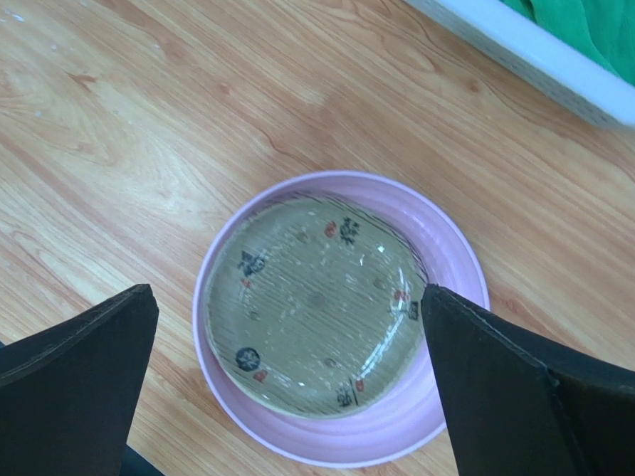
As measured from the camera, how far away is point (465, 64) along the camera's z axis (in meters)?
0.340

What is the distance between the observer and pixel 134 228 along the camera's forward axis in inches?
13.41

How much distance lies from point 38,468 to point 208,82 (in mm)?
310

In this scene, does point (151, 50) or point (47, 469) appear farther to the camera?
point (151, 50)

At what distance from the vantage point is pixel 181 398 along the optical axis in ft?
1.105

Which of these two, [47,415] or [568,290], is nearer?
[47,415]

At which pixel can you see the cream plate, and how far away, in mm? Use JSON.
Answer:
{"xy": [316, 303], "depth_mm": 329}

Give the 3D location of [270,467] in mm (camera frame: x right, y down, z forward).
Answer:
(-35, 170, 335)

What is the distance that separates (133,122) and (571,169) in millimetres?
324

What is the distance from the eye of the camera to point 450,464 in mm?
333

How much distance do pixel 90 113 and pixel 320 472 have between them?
0.322 metres

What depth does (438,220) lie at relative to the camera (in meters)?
0.313

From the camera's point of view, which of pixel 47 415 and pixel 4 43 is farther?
pixel 4 43

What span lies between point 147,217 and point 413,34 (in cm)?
23.9

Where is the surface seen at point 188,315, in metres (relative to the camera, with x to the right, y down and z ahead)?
(-0.097, 0.058, 0.338)

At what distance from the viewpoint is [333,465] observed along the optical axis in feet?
1.000

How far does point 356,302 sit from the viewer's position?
0.330 meters

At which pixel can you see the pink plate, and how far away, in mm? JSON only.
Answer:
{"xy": [348, 442], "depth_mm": 319}

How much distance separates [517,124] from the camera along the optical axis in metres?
0.338
